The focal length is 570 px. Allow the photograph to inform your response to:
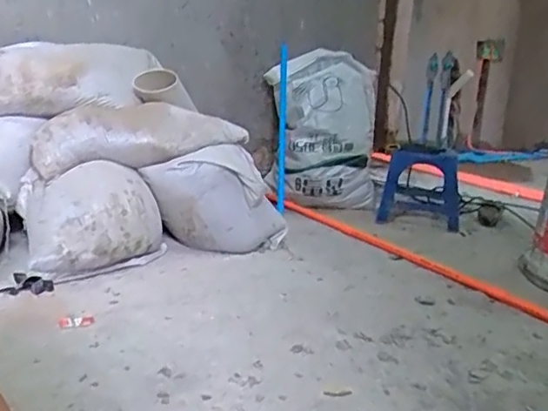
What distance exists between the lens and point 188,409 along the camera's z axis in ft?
2.695

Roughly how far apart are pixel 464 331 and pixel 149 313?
607 millimetres

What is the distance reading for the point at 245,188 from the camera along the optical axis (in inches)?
53.69

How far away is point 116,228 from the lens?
125.5 cm

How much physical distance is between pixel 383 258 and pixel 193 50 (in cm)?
80.1

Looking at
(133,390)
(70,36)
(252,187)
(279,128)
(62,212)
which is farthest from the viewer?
(279,128)

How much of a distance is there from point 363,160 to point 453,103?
115.2 centimetres

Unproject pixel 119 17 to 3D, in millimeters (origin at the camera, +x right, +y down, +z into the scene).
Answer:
(-425, -516, 1580)

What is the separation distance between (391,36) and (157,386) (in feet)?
6.820

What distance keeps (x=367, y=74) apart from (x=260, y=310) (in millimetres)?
946

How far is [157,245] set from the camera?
1.374 meters

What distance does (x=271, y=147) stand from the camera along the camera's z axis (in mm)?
1867

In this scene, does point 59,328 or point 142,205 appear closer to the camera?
point 59,328

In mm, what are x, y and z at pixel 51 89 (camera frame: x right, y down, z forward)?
(-511, -267, 1321)

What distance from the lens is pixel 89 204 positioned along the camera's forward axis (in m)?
1.247

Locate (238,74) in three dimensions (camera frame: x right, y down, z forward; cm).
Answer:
(-10.6, -39.4, 173.0)

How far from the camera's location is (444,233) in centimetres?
176.2

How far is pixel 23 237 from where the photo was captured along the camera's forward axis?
128.5 cm

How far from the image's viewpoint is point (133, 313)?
3.609 feet

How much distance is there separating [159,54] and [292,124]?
0.436 meters

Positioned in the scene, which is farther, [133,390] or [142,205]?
[142,205]

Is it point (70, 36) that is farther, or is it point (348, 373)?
point (70, 36)

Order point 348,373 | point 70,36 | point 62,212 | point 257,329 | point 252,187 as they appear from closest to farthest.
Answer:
point 348,373
point 257,329
point 62,212
point 252,187
point 70,36
